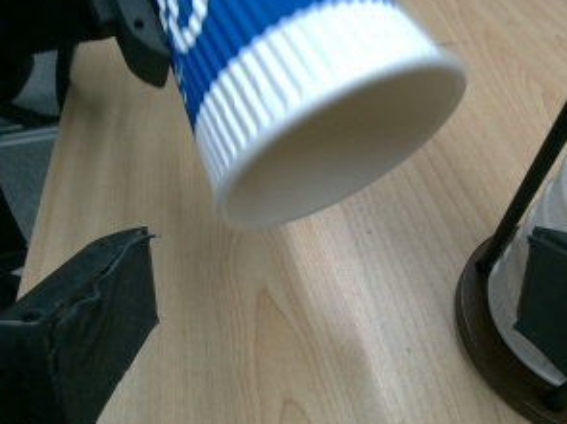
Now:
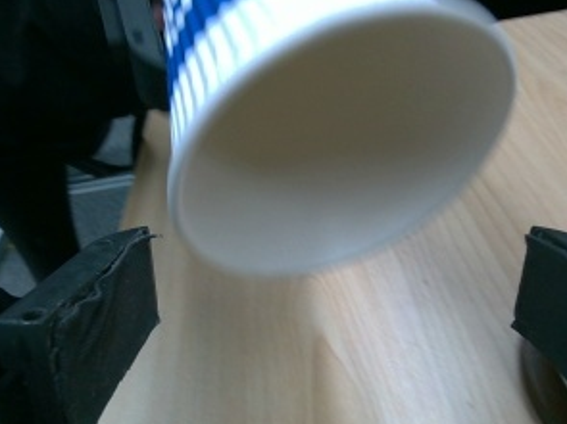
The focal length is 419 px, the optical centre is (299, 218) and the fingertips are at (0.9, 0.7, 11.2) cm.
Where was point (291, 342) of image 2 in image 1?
[232, 296]
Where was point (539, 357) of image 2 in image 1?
[474, 303]
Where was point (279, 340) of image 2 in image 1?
[220, 294]
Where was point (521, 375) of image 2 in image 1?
[455, 318]
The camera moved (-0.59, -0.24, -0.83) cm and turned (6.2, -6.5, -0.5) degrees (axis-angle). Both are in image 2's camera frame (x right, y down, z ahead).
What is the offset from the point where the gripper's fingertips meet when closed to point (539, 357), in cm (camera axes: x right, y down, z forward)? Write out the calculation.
In image 1: (474, 303)
Lens distortion: small
With the camera's turn undone = (474, 303) rotated by (-6.2, 6.5, 0.5) degrees = (538, 360)
Shift in y = 360 − 357 = 3 px, too small to triangulate
Estimated depth ≈ 18.6 cm
Right of the camera ≈ 10.8 cm
Down from the camera ≈ 6.3 cm
Offset = (right, down, depth) − fingertips = (10.8, 6.3, 18.6) − (0.9, 0.7, 11.2) = (9.9, 5.6, 7.4) cm
Between the fingers? no
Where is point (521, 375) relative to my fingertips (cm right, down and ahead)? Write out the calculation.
In image 1: (455, 318)
Lens distortion: small
With the camera's turn undone = (455, 318) rotated by (-6.2, 6.5, 0.5) degrees = (517, 376)
Shift in x = 517 − 521 = -4 px, too small to triangulate
Estimated depth ≈ 19.3 cm
Right of the camera ≈ 10.4 cm
Down from the camera ≈ 7.3 cm
Offset = (right, down, depth) − fingertips = (10.4, 7.3, 19.3) − (0.9, 0.7, 11.2) = (9.5, 6.6, 8.1) cm
Between the fingers? no
